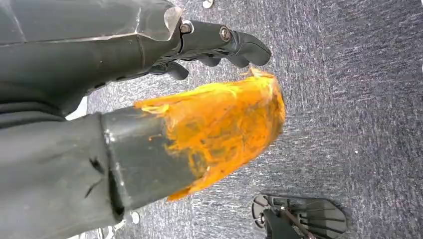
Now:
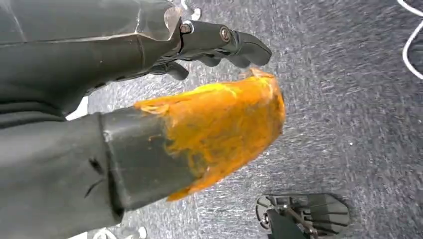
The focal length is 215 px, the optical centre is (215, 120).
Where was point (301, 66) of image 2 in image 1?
[313, 67]
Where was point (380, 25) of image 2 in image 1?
[403, 32]
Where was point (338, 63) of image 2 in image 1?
[353, 68]
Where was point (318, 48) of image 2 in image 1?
[334, 49]
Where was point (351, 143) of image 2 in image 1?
[356, 151]
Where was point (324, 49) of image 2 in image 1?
[340, 52]
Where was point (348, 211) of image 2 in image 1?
[345, 219]
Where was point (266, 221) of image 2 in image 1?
[261, 221]
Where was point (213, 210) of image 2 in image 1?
[208, 203]
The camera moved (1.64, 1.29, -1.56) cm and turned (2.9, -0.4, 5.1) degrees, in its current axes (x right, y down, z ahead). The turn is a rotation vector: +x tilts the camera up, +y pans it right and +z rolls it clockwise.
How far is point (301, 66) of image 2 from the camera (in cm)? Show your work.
In image 1: (313, 67)
Lens distortion: small
Without the rotation = (313, 67) rotated by (-2.9, 0.4, -5.1) degrees = (309, 70)
Shift in x = 309 - 301 = 8 px, too small to triangulate
Estimated depth ≈ 58.3 cm
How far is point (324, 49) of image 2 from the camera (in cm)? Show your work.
In image 1: (340, 52)
Lens distortion: small
Without the rotation = (340, 52) rotated by (-2.9, 0.4, -5.1) degrees = (334, 53)
Shift in x = 334 - 324 = 10 px
Pixels from centre = 334 - 215 = 119 px
Depth = (focal length · move right - pixels from centre · move ahead) / shift = (215 · 1.64 - 119 · (-1.56)) / 10 = (352.6 - (-185.64)) / 10 = 538.24 / 10 = 53.8 cm
